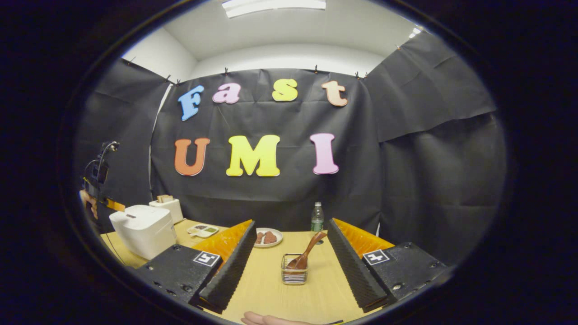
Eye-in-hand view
Where along the depth axis is the point at (280, 244), counting from the camera? Answer: 59.4 cm
Please tell me the depth of the chopstick holder near (295, 274) as seen from the camera. Answer: 28.1 cm
The point at (198, 172) or the point at (312, 77), which one's closer? Answer: the point at (198, 172)
Say which is more distant from the camera: the point at (191, 156) or the point at (326, 67). Answer: the point at (326, 67)
For the point at (240, 200) and the point at (223, 65), whose distance to the camera is larger? Answer: the point at (223, 65)
